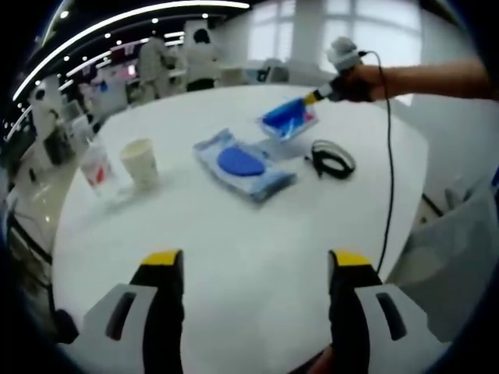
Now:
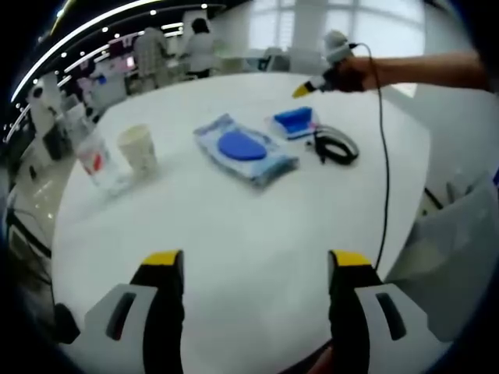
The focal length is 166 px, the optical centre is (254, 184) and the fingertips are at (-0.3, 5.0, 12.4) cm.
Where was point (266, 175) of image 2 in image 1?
[265, 191]
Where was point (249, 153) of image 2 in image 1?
[248, 169]
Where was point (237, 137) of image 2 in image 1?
[236, 153]
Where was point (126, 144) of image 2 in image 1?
[128, 158]
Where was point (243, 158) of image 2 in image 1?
[242, 174]
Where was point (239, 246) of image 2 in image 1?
[238, 258]
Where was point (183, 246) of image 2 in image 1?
[183, 247]
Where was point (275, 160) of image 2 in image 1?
[273, 176]
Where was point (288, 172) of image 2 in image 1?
[285, 187]
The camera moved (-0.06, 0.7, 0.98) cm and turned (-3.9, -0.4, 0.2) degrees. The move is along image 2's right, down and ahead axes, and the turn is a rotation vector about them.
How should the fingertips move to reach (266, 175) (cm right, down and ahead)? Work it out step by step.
In image 1: (265, 191)
Lens distortion: small
With the camera's turn undone = (265, 191) rotated by (3.9, 0.4, -0.2) degrees = (266, 180)
Parallax in y = 180 - 175 = 5 px, too small to triangulate
Depth ≈ 25.6 cm
Right of the camera = (x - centre x) × depth / focal length = (266 - 254) × 25.6 / 166 = 1.9 cm
Down from the camera = (y - centre y) × depth / focal length = (175 - 184) × 25.6 / 166 = -1.4 cm
Offset = (right, down, depth) - fingertips = (1.9, -1.4, 25.6) - (-0.3, 5.0, 12.4) = (2.2, -6.4, 13.2) cm
Between the fingers? no
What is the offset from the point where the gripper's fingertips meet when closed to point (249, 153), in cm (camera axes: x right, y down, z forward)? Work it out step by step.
In image 1: (248, 169)
Lens distortion: small
With the camera's turn undone = (248, 169) rotated by (3.9, 0.4, -0.2) degrees = (249, 158)
Parallax in y = 158 - 153 = 5 px, too small to triangulate
Depth ≈ 29.9 cm
Right of the camera = (x - centre x) × depth / focal length = (249 - 254) × 29.9 / 166 = -0.9 cm
Down from the camera = (y - centre y) × depth / focal length = (153 - 184) × 29.9 / 166 = -5.6 cm
Offset = (right, down, depth) - fingertips = (-0.9, -5.6, 29.9) - (-0.3, 5.0, 12.4) = (-0.6, -10.6, 17.5) cm
Between the fingers? no
